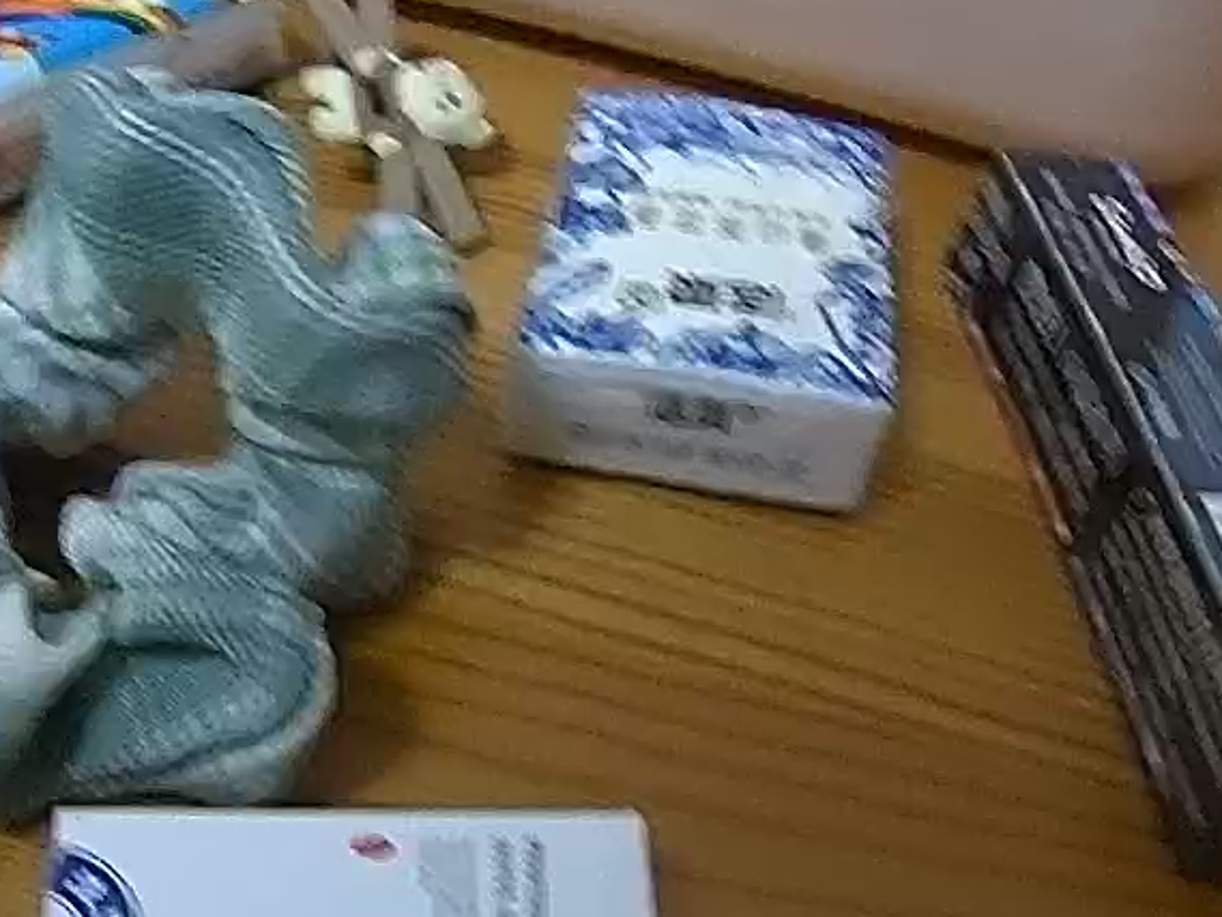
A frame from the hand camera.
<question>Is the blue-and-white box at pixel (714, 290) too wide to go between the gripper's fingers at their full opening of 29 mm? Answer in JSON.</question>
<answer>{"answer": true}</answer>
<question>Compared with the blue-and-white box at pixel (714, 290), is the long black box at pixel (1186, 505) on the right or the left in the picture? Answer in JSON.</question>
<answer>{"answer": "right"}</answer>
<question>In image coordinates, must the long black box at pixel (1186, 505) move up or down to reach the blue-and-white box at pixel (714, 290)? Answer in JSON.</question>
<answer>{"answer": "up"}</answer>
